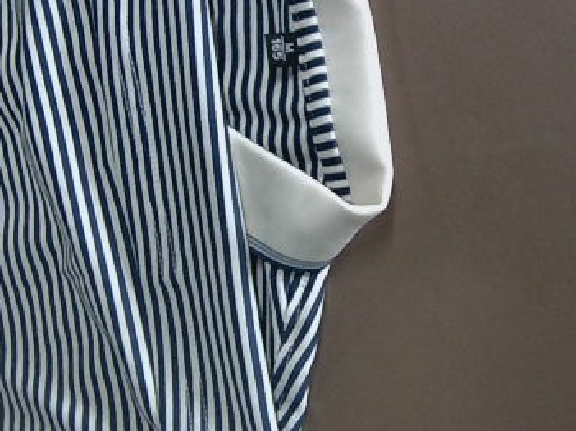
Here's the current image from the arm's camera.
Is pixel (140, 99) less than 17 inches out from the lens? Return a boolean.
True

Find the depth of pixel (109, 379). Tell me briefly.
Depth: 13.8 inches.

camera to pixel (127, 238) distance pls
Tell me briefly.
I'd say 13.5 inches.

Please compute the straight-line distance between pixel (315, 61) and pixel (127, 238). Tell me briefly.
The distance is about 4.6 inches.

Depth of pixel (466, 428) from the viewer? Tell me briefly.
Its depth is about 11.5 inches.

